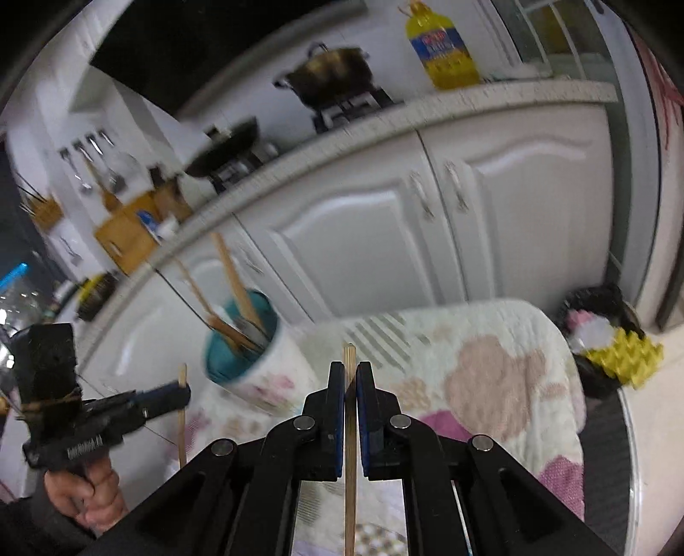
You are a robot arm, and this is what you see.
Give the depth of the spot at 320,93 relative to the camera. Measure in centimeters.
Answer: The spot at 320,93 lies at roughly 51.6 centimeters from the camera.
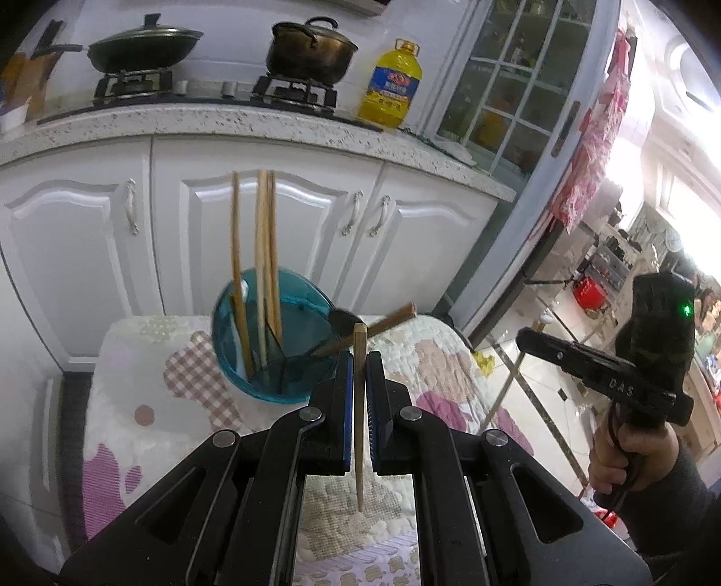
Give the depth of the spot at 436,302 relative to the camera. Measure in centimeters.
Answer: The spot at 436,302 lies at roughly 100.5 centimeters from the camera.
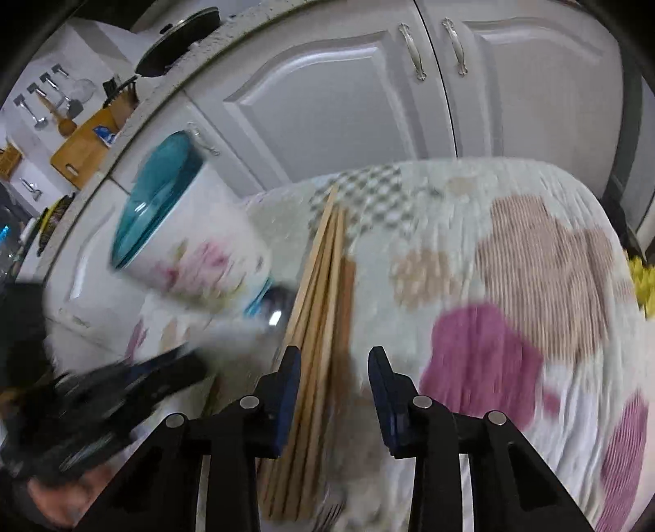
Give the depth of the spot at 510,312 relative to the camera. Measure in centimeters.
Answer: The spot at 510,312 lies at roughly 12.4 centimeters from the camera.
